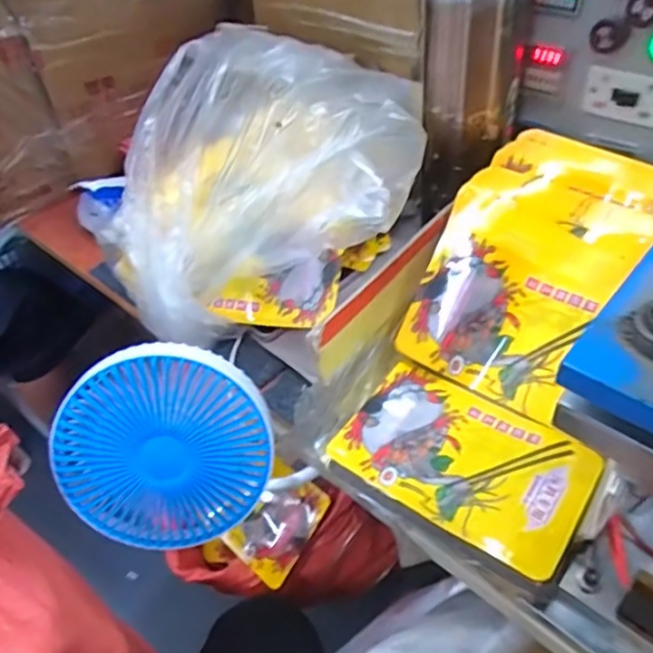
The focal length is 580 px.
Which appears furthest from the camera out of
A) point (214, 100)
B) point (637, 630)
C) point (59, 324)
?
point (59, 324)

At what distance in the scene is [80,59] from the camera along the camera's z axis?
0.752m

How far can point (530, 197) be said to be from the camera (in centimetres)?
52.1

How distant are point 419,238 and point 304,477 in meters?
0.244

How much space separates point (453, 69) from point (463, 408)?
1.053 ft

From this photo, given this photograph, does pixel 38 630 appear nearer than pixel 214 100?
Yes

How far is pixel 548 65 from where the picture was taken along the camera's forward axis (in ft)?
1.827

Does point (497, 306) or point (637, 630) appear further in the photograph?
point (497, 306)

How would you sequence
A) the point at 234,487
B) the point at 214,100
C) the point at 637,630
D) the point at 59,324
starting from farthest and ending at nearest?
the point at 59,324 → the point at 214,100 → the point at 234,487 → the point at 637,630

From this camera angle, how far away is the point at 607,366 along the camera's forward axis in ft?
0.766

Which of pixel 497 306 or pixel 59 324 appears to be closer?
pixel 497 306

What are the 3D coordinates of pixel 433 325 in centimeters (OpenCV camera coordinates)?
(9.1, -0.1, 49.3)

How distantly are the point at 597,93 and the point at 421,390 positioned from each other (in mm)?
328

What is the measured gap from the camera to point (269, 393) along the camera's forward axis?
0.531 m

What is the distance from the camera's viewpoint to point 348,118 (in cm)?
48.5

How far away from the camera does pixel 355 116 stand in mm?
487

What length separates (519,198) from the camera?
0.522 m

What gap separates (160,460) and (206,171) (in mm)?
275

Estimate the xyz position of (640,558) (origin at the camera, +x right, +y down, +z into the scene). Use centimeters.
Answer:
(22.3, 16.4, 41.0)

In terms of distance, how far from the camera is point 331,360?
0.471 m

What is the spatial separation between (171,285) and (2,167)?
1.353ft

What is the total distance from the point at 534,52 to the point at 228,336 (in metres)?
0.404

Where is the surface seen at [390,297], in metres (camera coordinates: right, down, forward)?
(0.057, -0.026, 0.519)
